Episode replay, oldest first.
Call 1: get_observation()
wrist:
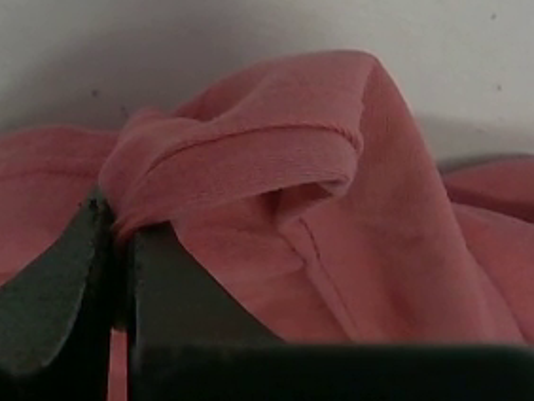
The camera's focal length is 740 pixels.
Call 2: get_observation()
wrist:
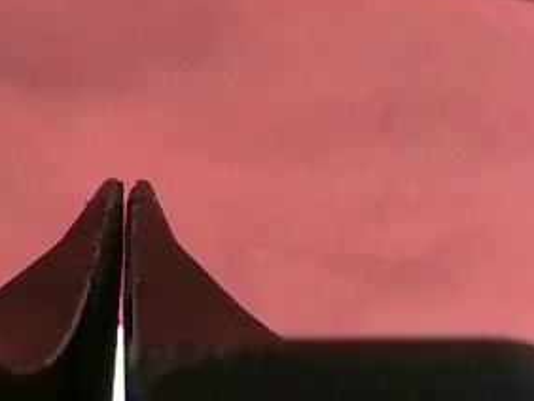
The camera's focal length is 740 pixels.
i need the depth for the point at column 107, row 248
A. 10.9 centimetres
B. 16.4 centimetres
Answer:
A
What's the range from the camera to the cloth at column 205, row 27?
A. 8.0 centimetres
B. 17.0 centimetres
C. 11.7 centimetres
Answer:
B
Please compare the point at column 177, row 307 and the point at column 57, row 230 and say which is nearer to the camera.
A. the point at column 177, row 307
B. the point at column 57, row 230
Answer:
A
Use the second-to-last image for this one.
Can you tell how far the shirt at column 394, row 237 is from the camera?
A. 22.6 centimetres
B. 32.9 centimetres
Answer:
A
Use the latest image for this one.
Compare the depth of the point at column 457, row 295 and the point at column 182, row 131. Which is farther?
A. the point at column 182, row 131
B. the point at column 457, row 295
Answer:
B
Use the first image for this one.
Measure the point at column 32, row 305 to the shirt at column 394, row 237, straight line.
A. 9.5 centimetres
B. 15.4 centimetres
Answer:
B
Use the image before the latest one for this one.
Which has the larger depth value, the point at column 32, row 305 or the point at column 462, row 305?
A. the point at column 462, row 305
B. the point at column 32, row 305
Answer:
A
